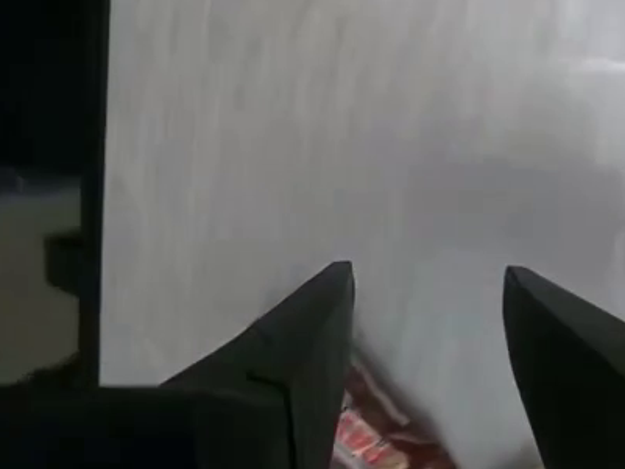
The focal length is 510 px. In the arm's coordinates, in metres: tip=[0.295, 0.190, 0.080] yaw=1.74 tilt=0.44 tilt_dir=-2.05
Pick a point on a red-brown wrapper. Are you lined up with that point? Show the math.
Red-brown wrapper: at (371, 429)
Where the gripper would land: (493, 228)
Offset right in the image ≈ -0.039 m
Offset up in the image ≈ -0.073 m
Image right, in the arm's axes = (cos(yaw), sin(yaw)) = (cos(1.74), sin(1.74)) = (-0.168, 0.986)
Image up, in the arm's axes = (-sin(yaw), cos(yaw)) = (-0.986, -0.168)
Move = offset right × image right + offset up × image up = -0.039 × (-0.168, 0.986) + (-0.073) × (-0.986, -0.168) = (0.079, -0.026) m
New position = tip + move = (0.295, 0.190) + (0.079, -0.026) = (0.374, 0.164) m
Distance to move = √(0.079² + (-0.026)²) = 0.083 m
Lined up (within 0.02 m)? 0.083 ≥ 0.02, so no
